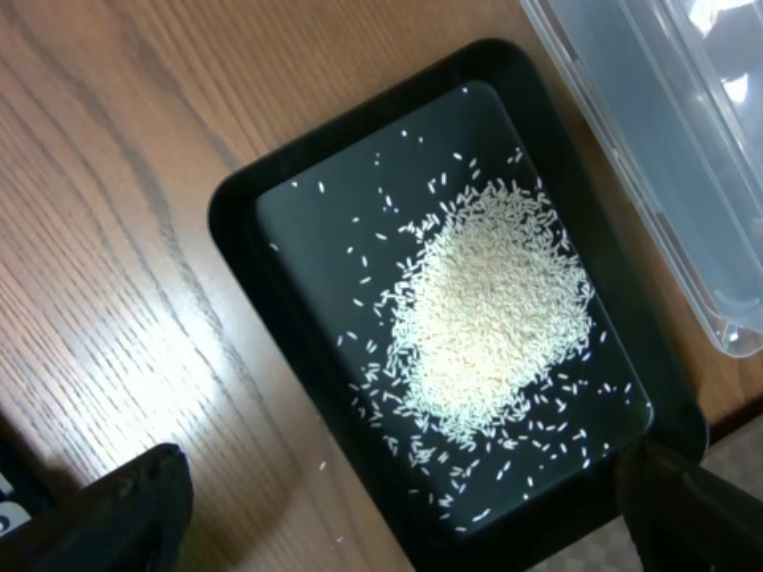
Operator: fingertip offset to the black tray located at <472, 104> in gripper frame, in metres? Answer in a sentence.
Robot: For the tool tip to get to the black tray located at <472, 104>, move it 0.042 meters right, 0.036 meters up and 0.244 meters forward.
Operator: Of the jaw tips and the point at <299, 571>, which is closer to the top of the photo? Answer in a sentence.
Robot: The jaw tips are closer to the top edge than the point at <299, 571>.
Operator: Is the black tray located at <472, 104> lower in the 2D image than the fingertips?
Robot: No.
